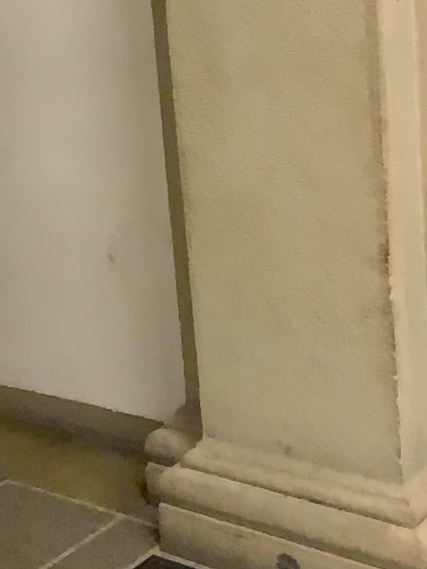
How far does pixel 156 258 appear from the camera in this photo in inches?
125

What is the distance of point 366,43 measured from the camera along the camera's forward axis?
2.27 meters

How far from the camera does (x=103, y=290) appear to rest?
3.35m

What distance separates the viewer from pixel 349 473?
8.50ft

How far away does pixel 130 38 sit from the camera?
3062 mm

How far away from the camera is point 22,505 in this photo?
3159 mm

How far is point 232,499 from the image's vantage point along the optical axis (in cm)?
271

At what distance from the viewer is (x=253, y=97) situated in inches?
96.2

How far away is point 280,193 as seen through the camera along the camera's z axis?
2471mm
